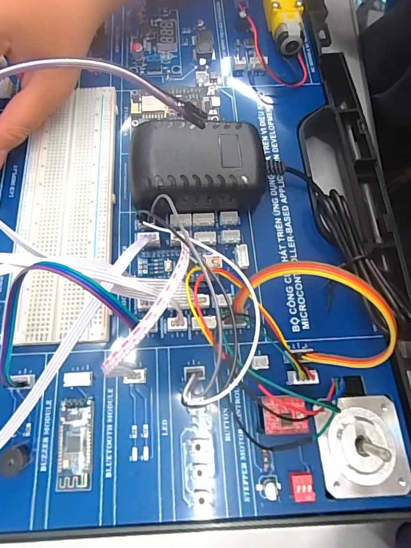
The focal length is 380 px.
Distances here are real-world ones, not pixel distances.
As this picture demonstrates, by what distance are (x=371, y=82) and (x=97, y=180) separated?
240mm

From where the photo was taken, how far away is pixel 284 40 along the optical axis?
0.247 m

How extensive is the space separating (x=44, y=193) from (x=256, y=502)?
195 mm

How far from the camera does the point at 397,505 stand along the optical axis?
20.9cm

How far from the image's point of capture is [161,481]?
0.202 meters

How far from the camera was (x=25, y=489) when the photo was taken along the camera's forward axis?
0.193 m

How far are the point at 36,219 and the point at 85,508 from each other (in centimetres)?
14.5

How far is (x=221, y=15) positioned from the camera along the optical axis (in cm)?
26.7

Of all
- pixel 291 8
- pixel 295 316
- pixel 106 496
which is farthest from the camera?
pixel 291 8

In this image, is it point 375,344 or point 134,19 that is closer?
point 375,344

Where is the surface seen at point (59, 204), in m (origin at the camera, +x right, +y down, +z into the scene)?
(-0.087, -0.043, 0.217)

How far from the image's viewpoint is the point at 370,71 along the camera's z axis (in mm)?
300

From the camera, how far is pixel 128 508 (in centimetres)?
19.9

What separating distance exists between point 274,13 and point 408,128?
0.422 feet

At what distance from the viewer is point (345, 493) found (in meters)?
0.208

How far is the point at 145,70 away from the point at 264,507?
266 mm

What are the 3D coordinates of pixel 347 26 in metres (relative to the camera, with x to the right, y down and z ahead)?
(0.135, -0.236, 0.331)

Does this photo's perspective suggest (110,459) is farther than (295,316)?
No

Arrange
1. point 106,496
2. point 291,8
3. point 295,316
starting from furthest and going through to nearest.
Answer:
point 291,8, point 295,316, point 106,496

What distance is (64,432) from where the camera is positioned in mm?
198

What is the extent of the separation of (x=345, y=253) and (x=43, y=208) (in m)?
0.180

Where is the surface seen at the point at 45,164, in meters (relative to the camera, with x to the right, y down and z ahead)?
(-0.100, -0.069, 0.222)

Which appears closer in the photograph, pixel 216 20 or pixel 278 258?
pixel 278 258
